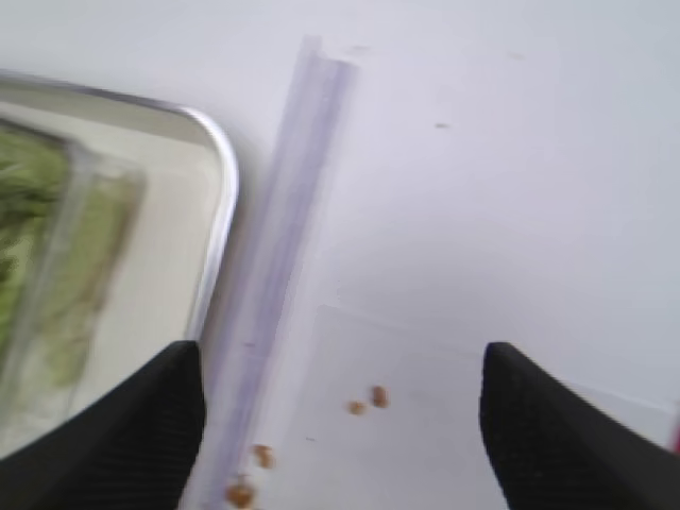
Of pixel (621, 82) and pixel (63, 458), the camera is closer to pixel (63, 458).
Straight-line distance, pixel (407, 465) to pixel (621, 82): 6.4 in.
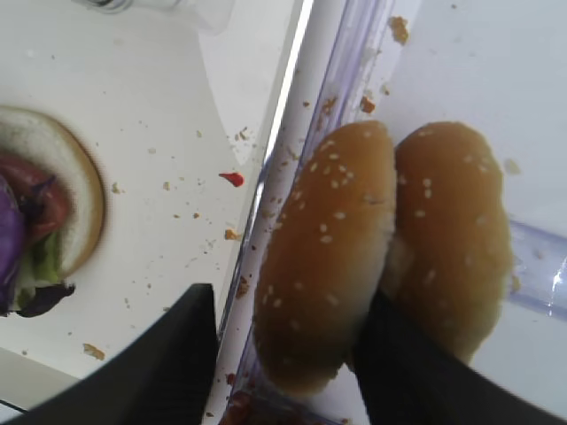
Of pixel (497, 23) and pixel (240, 404), the camera is closer to pixel (497, 23).
Straight-line distance, pixel (497, 23) to pixel (258, 96): 3.8 in.
